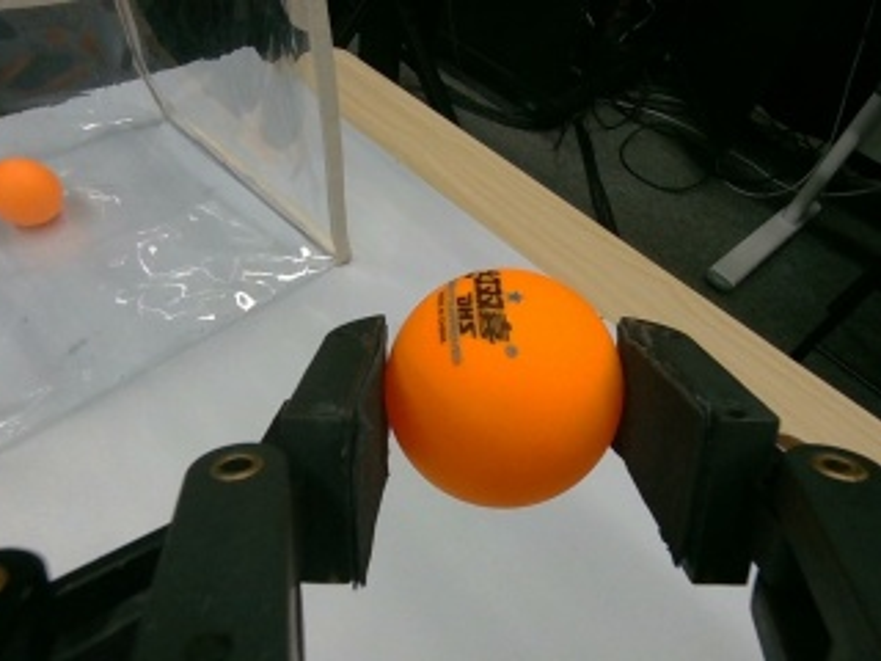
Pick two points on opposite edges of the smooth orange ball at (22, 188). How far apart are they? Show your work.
Physical size: about 3.9 cm
Opposite edges: (22, 158), (22, 224)
Size in the image = 224 - 158 = 66 px
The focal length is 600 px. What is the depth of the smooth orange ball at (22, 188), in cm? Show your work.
Distance from the camera = focal length * physical size / size in the image = 600 * 3.9 / 66 = 35.5 cm
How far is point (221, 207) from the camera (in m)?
0.407
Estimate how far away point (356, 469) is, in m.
0.071
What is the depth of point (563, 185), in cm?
153.5
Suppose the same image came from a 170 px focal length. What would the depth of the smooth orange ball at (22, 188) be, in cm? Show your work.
Distance from the camera = focal length * physical size / size in the image = 170 * 3.9 / 66 = 10.0 cm
